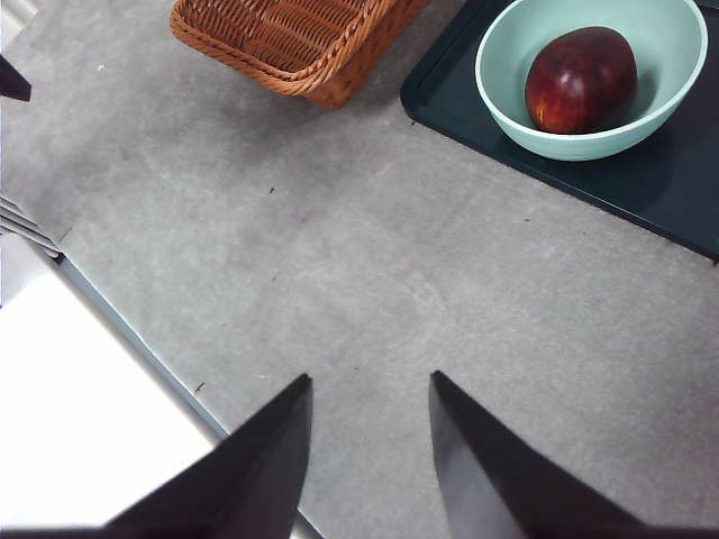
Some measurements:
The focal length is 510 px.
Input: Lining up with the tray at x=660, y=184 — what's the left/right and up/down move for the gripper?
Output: 17.1 centimetres to the right, 0.9 centimetres up.
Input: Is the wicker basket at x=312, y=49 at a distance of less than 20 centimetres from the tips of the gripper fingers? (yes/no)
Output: No.
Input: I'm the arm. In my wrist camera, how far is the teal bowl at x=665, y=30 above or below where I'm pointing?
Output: 9.4 centimetres up.
